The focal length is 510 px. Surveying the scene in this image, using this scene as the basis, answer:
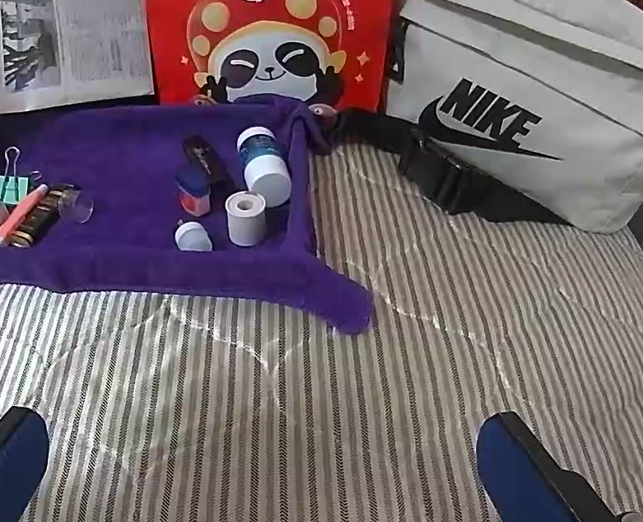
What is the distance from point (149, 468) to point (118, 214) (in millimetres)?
223

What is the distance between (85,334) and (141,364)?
0.050 metres

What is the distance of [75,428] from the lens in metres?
0.266

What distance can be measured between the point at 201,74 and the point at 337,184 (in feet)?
0.559

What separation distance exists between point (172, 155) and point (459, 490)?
0.375 meters

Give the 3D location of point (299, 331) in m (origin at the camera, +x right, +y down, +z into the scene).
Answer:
(-0.014, 0.046, 0.330)

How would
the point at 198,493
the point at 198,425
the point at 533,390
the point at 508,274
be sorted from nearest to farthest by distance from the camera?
the point at 198,493, the point at 198,425, the point at 533,390, the point at 508,274

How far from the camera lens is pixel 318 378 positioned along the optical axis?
307mm

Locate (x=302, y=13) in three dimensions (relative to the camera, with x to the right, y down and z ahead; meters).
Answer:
(-0.013, -0.224, 0.418)

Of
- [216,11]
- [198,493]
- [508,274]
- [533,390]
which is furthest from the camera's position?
[216,11]

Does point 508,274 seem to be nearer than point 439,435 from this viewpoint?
No

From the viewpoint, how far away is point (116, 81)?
0.449 meters

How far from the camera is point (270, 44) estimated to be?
0.437 metres

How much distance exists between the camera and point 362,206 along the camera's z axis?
427 millimetres

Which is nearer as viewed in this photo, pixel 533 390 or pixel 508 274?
pixel 533 390

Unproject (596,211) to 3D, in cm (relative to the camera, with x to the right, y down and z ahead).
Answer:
(25.0, -4.5, 40.6)

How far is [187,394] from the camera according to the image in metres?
0.292

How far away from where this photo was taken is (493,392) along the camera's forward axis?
307 millimetres

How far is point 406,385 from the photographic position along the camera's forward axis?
0.306 meters

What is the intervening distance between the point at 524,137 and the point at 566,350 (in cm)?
18.3

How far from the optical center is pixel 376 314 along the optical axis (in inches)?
13.57

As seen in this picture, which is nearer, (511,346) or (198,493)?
(198,493)

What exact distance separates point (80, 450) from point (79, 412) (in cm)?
2.7
